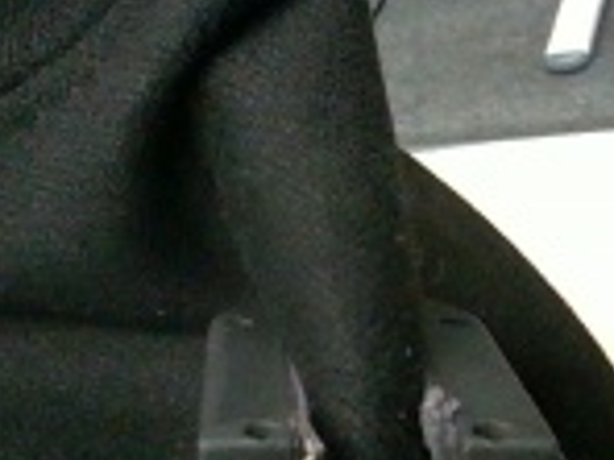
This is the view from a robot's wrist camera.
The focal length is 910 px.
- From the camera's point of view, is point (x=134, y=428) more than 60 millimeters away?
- yes
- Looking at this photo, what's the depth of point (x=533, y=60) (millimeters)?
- 1517 millimeters
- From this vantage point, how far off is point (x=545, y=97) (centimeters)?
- 144.3 centimeters
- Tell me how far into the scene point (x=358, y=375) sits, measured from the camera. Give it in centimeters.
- 8.7 centimeters
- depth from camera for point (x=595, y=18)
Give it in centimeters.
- 147.5 centimeters
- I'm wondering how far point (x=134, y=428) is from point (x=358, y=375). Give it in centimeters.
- 4.5 centimeters
